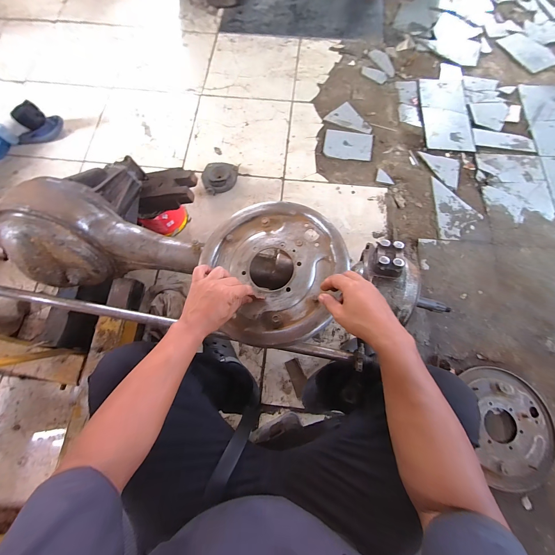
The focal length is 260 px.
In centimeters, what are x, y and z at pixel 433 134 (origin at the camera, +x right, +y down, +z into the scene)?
(63.5, -58.0, 105.9)

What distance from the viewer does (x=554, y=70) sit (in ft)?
3.820

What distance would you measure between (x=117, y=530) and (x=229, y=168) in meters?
0.971

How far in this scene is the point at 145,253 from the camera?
1.859 ft

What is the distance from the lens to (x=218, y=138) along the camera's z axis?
106.3 cm

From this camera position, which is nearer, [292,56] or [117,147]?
[117,147]

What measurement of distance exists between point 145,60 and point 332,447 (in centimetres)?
161.3

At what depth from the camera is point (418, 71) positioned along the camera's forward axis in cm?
115.6

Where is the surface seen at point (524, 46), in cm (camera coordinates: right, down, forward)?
(111.4, -104.0, 117.3)

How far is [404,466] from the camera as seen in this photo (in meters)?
0.325

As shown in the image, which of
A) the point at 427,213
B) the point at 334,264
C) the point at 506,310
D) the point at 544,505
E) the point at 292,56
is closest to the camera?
the point at 334,264

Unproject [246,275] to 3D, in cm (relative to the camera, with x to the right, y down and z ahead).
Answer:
(-6.2, -0.4, 53.0)

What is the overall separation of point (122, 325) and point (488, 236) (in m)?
1.203

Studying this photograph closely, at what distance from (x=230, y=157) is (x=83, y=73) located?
32.23 inches

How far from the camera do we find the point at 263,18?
49.70 inches

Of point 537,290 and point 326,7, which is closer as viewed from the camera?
point 537,290

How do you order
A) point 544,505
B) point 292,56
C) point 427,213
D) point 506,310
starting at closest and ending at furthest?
point 544,505 < point 506,310 < point 427,213 < point 292,56

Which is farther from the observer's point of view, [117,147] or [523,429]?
[117,147]

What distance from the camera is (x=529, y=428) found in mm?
713

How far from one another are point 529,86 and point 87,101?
6.196ft

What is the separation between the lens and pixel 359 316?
1.174ft

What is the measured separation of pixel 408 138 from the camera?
41.68 inches

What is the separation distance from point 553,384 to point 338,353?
2.500 ft
